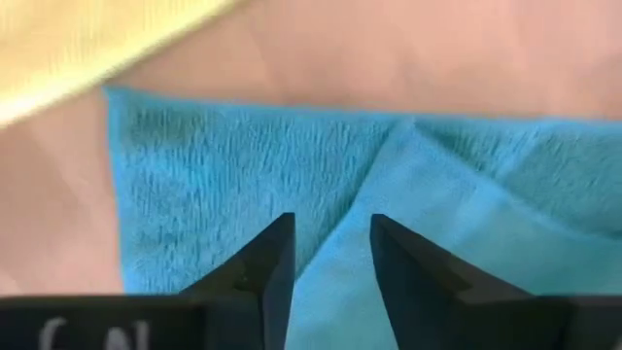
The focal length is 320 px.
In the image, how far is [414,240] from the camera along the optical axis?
83mm

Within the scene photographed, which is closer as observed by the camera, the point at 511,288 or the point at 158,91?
the point at 511,288

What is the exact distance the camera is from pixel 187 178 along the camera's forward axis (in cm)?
12.5

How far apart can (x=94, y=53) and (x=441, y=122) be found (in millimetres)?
131

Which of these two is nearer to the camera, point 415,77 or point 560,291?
point 415,77

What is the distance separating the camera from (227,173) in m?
0.125

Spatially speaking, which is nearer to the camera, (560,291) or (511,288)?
(511,288)

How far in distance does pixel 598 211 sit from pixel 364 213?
102 mm

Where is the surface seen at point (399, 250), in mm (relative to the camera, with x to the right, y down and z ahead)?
(23, 20, 81)

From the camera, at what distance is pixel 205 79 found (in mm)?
117

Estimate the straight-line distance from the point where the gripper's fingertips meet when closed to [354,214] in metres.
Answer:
0.024

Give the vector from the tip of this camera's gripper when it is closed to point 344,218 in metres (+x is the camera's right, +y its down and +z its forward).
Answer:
(0.004, 0.000, 0.023)

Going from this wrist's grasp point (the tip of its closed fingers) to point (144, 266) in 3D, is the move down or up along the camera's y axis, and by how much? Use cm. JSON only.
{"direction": "down", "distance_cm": 2.1}

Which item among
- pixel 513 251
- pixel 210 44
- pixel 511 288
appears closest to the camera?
pixel 511 288

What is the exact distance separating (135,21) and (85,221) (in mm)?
82

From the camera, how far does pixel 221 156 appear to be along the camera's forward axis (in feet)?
0.405

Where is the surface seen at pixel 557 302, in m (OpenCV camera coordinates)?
(0.030, 0.015, 0.037)

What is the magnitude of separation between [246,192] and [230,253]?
28 mm

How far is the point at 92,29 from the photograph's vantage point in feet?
0.358

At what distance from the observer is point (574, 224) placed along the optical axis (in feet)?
0.451

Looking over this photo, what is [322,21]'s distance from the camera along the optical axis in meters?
0.114

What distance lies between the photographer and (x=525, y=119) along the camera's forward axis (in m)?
0.126

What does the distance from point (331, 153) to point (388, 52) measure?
4.3 centimetres

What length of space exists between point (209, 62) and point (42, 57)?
5.8 cm

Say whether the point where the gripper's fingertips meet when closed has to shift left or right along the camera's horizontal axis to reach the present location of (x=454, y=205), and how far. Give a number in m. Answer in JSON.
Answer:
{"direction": "right", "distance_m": 0.051}

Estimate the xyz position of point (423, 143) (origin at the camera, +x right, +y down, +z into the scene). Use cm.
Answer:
(4.5, -1.2, 12.6)

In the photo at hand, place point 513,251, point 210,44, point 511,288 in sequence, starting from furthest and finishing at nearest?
point 513,251 > point 210,44 > point 511,288
